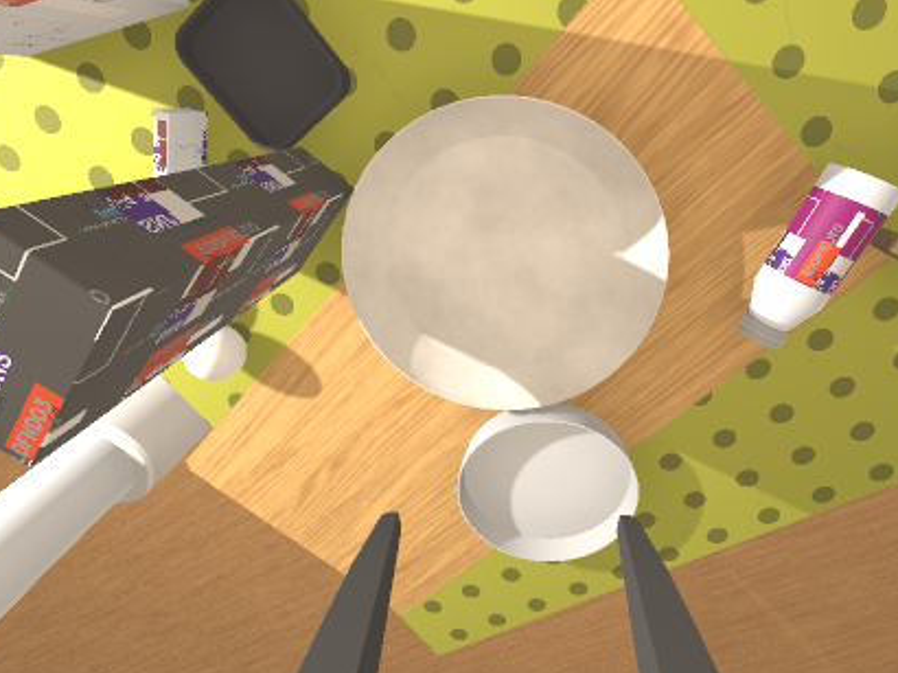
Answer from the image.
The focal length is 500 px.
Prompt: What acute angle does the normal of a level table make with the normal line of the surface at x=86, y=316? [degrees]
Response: 0

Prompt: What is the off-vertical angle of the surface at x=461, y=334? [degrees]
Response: 90

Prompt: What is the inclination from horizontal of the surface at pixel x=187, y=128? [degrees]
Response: 90

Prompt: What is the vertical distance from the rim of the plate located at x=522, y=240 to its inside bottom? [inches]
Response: 0.9

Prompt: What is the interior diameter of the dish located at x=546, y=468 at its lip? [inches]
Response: 5.7

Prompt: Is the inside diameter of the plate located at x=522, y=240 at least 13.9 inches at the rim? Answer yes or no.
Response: No

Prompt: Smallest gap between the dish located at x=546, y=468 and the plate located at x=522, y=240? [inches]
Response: 0.4

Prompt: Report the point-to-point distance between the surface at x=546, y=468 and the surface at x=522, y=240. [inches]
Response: 7.8

